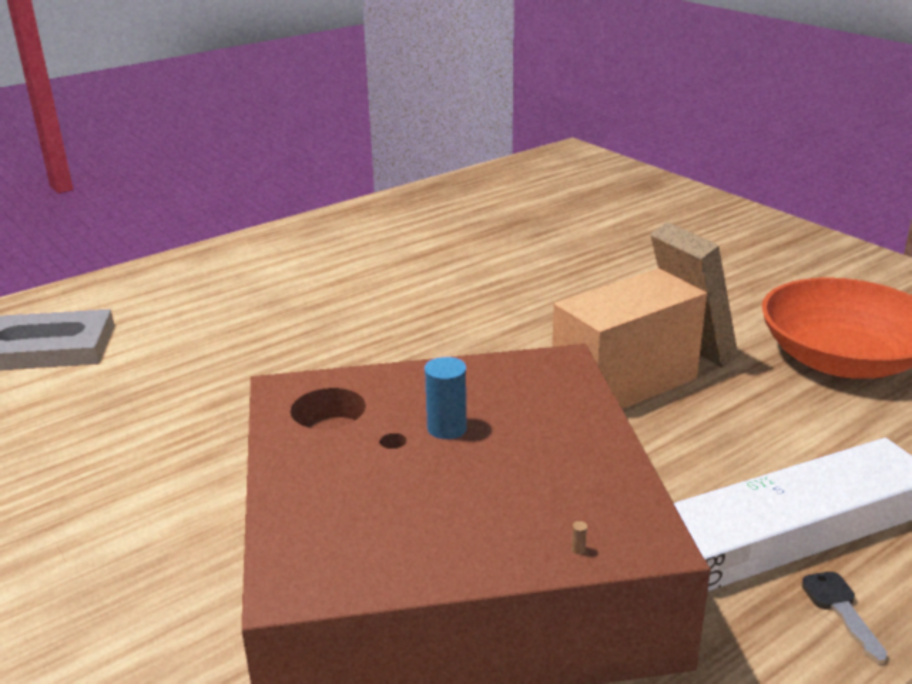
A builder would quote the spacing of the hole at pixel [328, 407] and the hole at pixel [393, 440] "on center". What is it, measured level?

4 centimeters

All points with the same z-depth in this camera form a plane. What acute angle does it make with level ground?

60 degrees

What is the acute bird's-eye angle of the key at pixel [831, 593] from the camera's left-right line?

78 degrees

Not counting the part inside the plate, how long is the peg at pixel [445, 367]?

3 centimeters

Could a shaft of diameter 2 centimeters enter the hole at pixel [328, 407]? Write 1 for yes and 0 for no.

1

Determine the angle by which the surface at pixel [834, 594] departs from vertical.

89 degrees

